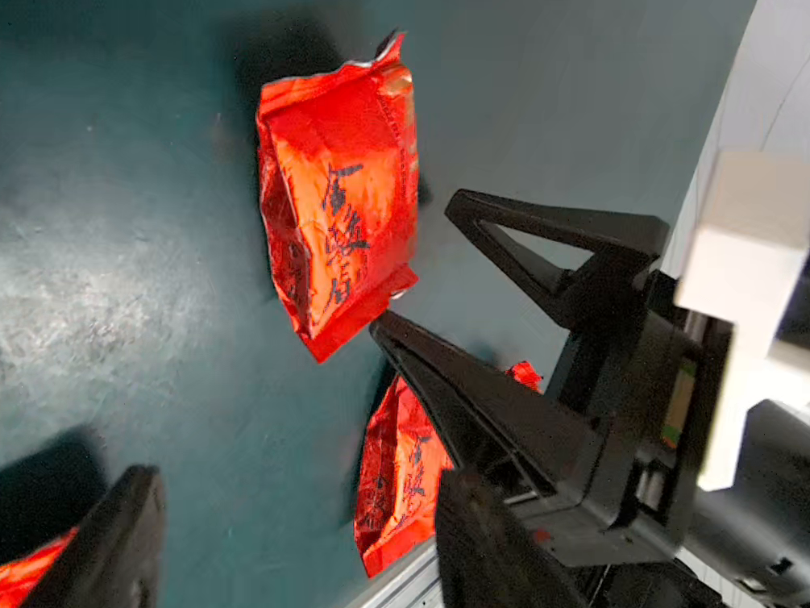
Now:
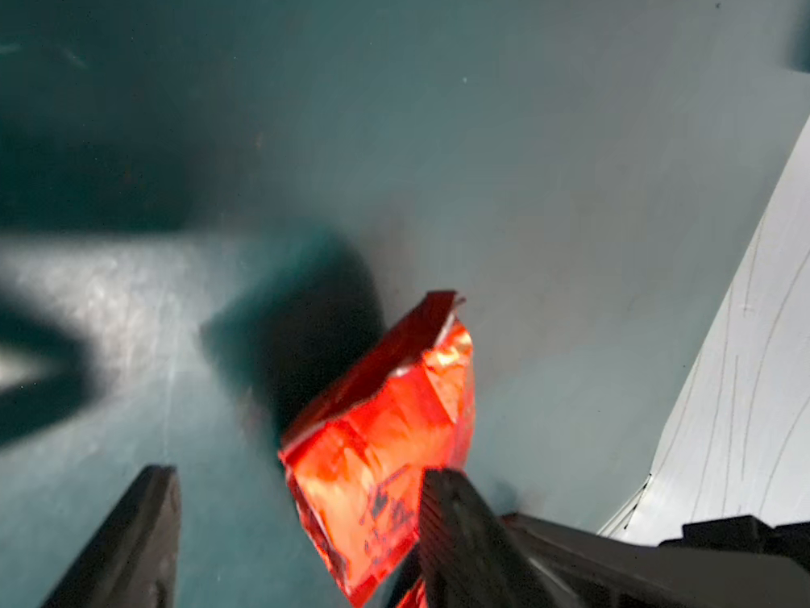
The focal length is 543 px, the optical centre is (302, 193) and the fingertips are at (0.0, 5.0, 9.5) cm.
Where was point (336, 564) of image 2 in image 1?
[300, 262]
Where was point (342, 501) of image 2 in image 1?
[307, 174]
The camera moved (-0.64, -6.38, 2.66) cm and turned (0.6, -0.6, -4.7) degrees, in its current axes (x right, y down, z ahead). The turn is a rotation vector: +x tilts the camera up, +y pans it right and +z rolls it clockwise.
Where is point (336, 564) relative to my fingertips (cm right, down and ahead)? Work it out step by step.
In image 1: (300, 262)
Lens distortion: small
Without the rotation = (300, 262) rotated by (-0.6, 0.6, 4.7) degrees = (300, 268)
Disparity in y = 268 - 564 = -296 px
Pixels from centre = 268 - 193 = 75 px
Depth = (focal length × move down - pixels from centre × move ahead) / disparity = (543 × (-6.38) - 75 × 2.66) / (-296) = (-3464.34 - 199.5) / (-296) = -3663.84 / (-296) = 12.4 cm
Right of the camera ≈ 0.8 cm
Down from the camera ≈ 8.0 cm
Offset = (right, down, depth) - fingertips = (0.8, 8.0, 12.4) - (0.0, 5.0, 9.5) = (0.8, 3.0, 2.9) cm
Would closing now pinch that exact spot? no
